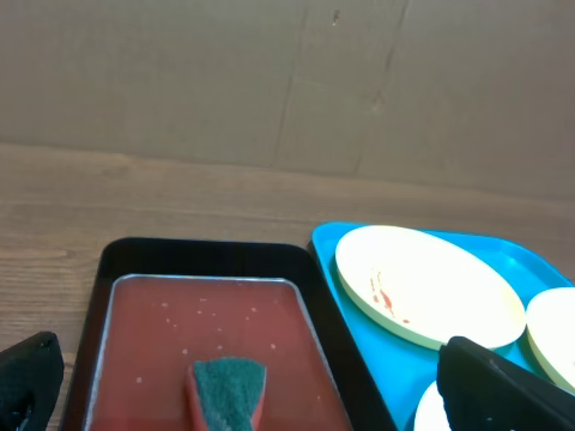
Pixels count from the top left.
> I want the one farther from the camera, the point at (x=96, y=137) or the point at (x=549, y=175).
The point at (x=549, y=175).
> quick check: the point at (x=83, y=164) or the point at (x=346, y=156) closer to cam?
The point at (x=83, y=164).
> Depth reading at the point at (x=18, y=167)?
46.8 cm.
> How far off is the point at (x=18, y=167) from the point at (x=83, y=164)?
7.8 cm.
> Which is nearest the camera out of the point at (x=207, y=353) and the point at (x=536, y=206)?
The point at (x=207, y=353).
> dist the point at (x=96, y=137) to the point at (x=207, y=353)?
39.1 cm.
